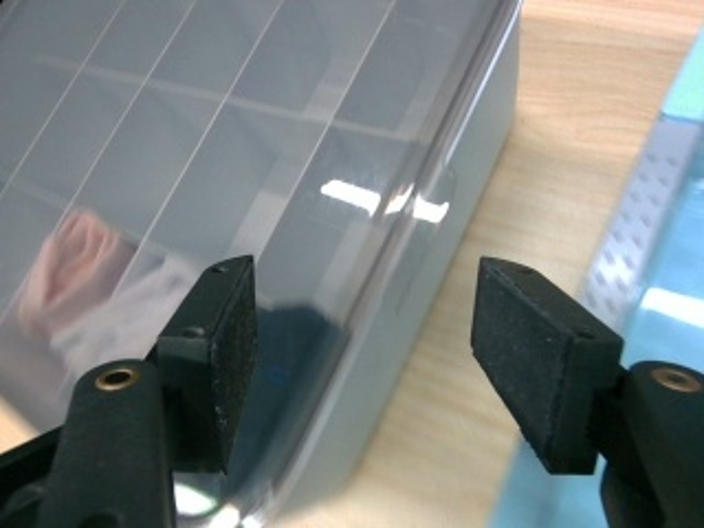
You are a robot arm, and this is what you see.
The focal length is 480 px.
Operator: In this picture, how far from the camera is the box at (361, 328) in cm? Answer in a sentence.
Robot: It's roughly 14.4 centimeters from the lens.
Operator: Estimate how far from the lens pixel (124, 342) is. Use cm. Tell me briefly.
Robot: Looks like 18.0 centimeters.
Operator: Any idea how far the box at (361, 328) is from pixel (130, 408) in cm? Tell me briefly.
Robot: Close to 9.0 centimeters.
